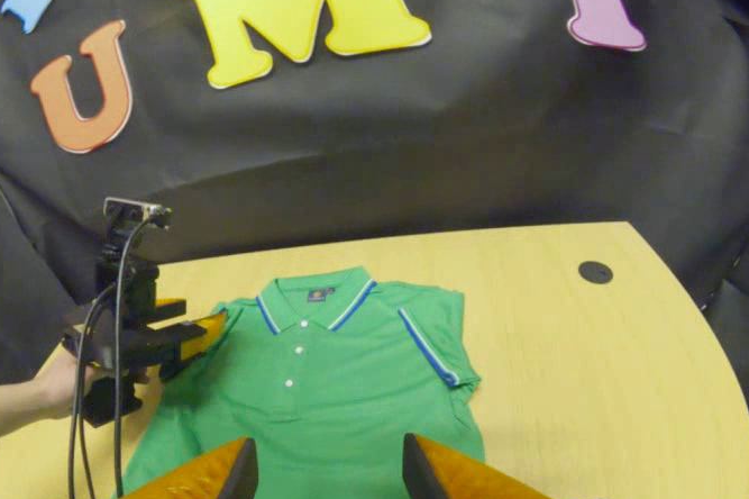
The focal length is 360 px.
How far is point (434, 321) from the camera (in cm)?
41.7
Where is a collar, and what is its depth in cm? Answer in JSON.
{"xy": [354, 283], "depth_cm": 51.7}
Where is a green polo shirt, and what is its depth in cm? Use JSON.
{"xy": [334, 370], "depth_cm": 39.4}
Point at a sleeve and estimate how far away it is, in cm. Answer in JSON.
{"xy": [434, 311], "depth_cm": 43.2}
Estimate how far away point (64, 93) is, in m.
0.479
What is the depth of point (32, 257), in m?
0.710
